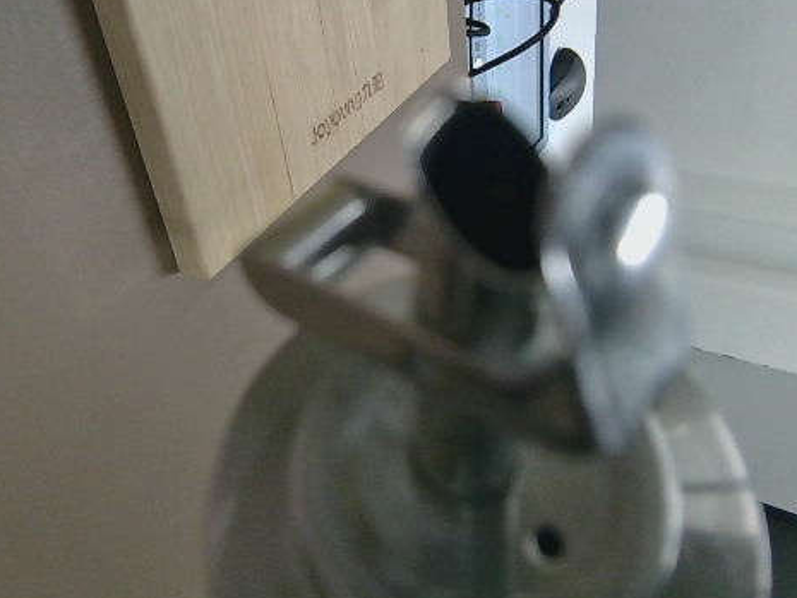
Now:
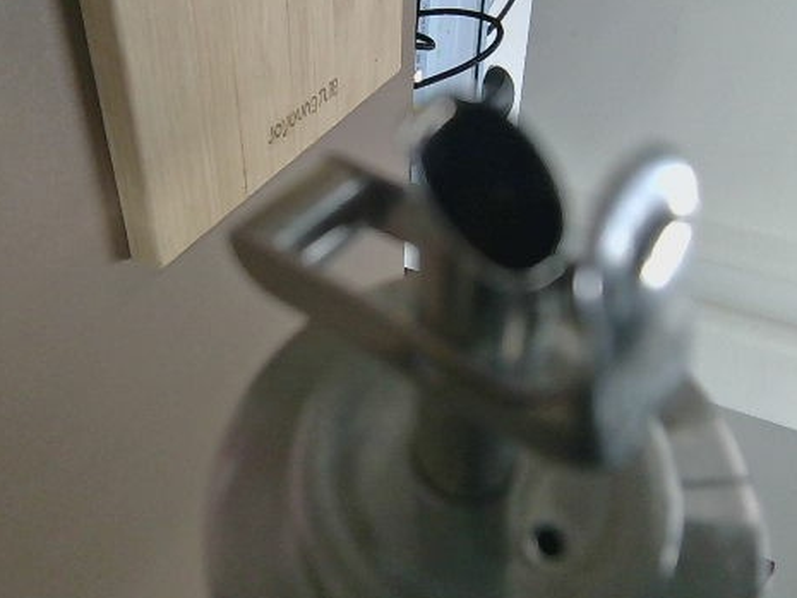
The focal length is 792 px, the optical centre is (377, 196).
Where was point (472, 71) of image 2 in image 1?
[534, 54]
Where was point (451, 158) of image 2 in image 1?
moved
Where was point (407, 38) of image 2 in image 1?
[454, 25]
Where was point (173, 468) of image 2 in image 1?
hidden
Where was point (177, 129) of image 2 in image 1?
[211, 137]
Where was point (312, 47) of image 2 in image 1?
[350, 41]
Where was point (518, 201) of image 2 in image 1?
moved
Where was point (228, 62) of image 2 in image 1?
[260, 64]
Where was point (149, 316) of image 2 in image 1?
[205, 328]
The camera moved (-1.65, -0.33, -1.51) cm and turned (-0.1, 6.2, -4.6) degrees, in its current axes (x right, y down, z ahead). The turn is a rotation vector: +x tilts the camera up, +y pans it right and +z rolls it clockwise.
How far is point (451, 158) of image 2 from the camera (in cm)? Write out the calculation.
Same point in image 1: it moved, so can't triangulate
Depth by eye: about 16.6 cm
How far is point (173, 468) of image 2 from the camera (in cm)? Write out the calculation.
Same point in image 1: hidden, so can't triangulate
Depth by eye: about 41.6 cm
